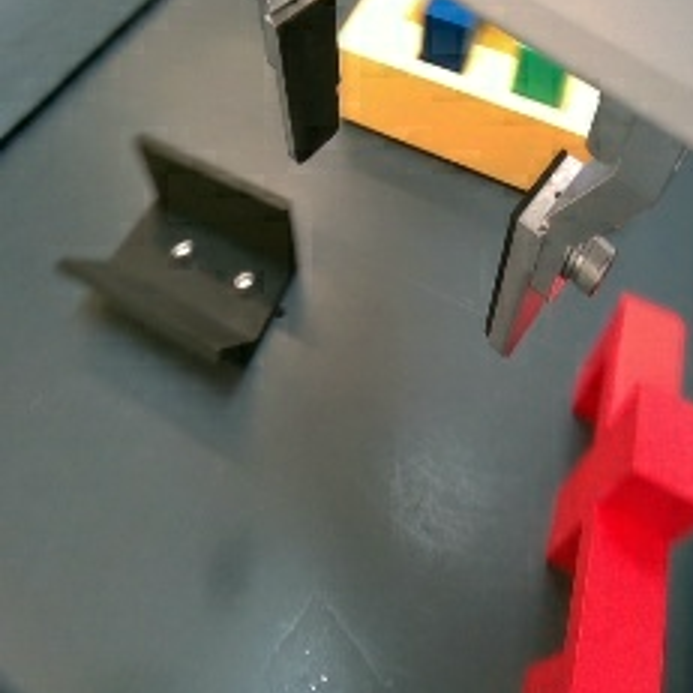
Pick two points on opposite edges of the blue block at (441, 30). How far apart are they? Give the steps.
Actual size ≈ 3.1 cm
Opposite edges: (427, 25), (469, 40)
Size in pixels = √((469 − 427)² + (40 − 25)²) = 45 px
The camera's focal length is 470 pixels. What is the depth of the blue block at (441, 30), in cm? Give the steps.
Depth = focal length × actual size ÷ size in pixels = 470 × 3.1 ÷ 45 = 32.4 cm
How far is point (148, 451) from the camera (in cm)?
27.3
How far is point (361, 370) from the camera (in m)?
0.299
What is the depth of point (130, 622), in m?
0.235
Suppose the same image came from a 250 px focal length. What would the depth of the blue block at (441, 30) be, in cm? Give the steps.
Depth = focal length × actual size ÷ size in pixels = 250 × 3.1 ÷ 45 = 17.2 cm
